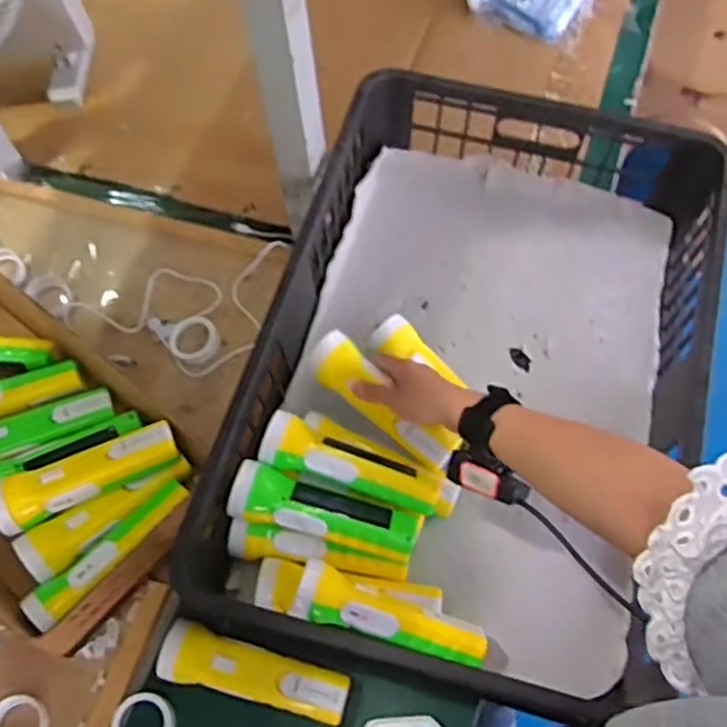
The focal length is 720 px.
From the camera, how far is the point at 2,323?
2.807ft

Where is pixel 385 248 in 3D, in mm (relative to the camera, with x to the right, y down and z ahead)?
(26, -134, 835)

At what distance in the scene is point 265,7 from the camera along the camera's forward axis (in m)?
0.57

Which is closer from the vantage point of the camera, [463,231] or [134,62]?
[463,231]

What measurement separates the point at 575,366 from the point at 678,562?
470mm

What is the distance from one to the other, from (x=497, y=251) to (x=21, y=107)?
683 millimetres

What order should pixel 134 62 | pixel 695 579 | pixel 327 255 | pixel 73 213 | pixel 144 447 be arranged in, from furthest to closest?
pixel 134 62, pixel 73 213, pixel 327 255, pixel 144 447, pixel 695 579

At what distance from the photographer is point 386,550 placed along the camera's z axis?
0.64 metres

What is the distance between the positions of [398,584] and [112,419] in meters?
0.33

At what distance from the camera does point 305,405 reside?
75.6 cm

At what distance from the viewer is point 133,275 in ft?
2.82

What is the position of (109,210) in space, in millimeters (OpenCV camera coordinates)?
(-321, -194, 911)

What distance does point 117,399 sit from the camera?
30.09 inches

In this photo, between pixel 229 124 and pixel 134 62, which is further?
pixel 134 62

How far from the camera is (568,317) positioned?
81.3cm

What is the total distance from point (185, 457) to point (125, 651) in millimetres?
187

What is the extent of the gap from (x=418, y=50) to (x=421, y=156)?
24.2cm

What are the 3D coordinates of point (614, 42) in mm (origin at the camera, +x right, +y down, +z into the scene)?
(356, -455, 1022)

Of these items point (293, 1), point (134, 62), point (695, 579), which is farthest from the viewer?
point (134, 62)

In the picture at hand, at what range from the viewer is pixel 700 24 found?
4.755ft

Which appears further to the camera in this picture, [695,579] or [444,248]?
[444,248]

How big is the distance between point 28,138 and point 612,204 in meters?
0.78

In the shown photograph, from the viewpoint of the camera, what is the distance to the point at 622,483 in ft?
1.54
